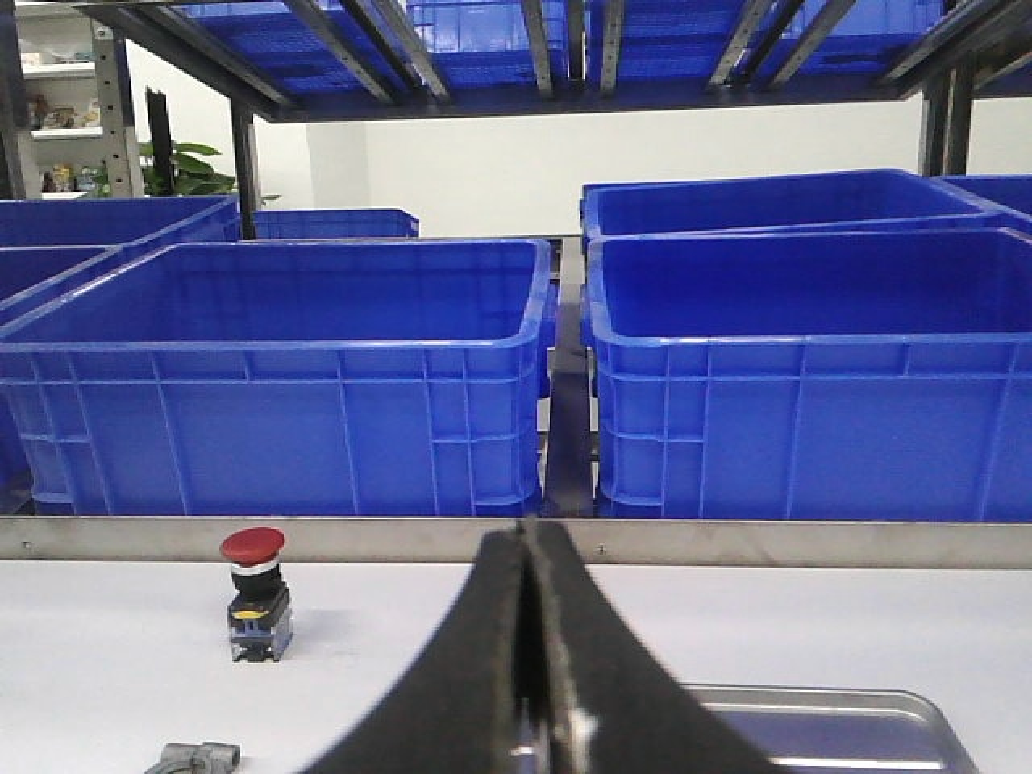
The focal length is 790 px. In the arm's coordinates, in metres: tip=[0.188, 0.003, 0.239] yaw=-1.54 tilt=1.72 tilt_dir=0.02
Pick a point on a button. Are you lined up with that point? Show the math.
Button: pixel (257, 590)
Spot straight below the gripper: below the image
Error right in the image ≈ -0.172 m
Error up in the image ≈ 0.344 m
Image right, in the arm's axes = (cos(yaw), sin(yaw)) = (cos(-1.54), sin(-1.54)) = (0.031, -1.000)
Image up, in the arm's axes = (-sin(yaw), cos(yaw)) = (1.000, 0.031)
Move = error right · image right + error up · image up = -0.172 · (0.031, -1.000) + 0.344 · (1.000, 0.031) = (0.339, 0.183) m
Target = tip + move = (0.188, 0.003) + (0.339, 0.183) = (0.527, 0.186) m
Distance to move = √(0.339² + 0.183²) = 0.385 m
Lined up (within 0.02 m)? 0.385 ≥ 0.02, so no
